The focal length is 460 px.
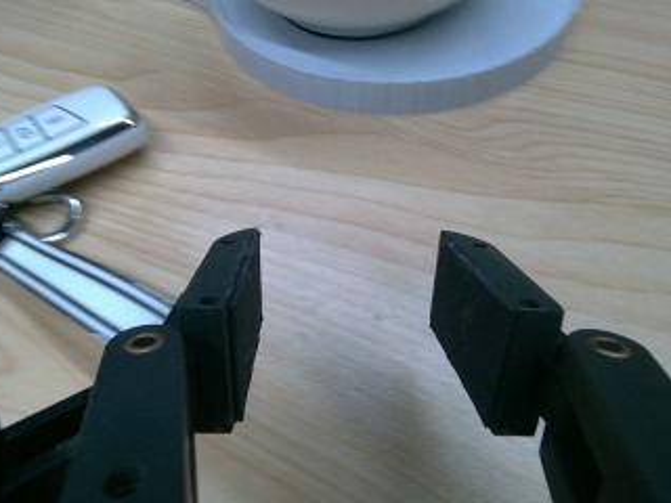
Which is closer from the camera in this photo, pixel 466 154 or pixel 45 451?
pixel 45 451

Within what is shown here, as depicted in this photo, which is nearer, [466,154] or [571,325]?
[571,325]

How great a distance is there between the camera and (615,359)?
0.218 ft

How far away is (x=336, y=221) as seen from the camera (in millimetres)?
156

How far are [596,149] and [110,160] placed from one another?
0.18 metres

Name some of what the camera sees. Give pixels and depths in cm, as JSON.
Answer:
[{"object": "key fob", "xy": [47, 130], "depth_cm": 15.5}, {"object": "strap", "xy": [82, 286], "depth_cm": 12.7}]

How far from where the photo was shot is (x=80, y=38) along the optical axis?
8.67 inches

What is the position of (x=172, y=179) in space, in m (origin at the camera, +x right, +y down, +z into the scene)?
(-0.061, -0.027, 0.169)

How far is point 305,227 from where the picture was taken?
0.15 metres

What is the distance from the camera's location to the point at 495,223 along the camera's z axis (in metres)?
0.15

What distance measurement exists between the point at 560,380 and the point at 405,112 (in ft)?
0.44

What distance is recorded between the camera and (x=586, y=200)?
0.16 metres

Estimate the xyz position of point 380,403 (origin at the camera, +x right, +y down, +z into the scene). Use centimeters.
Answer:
(1.2, 4.1, 12.5)

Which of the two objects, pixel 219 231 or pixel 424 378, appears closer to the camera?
pixel 424 378

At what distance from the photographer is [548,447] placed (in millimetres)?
70

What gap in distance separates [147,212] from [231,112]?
5.7 centimetres

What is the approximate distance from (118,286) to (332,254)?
0.07m

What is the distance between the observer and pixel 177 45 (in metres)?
0.21
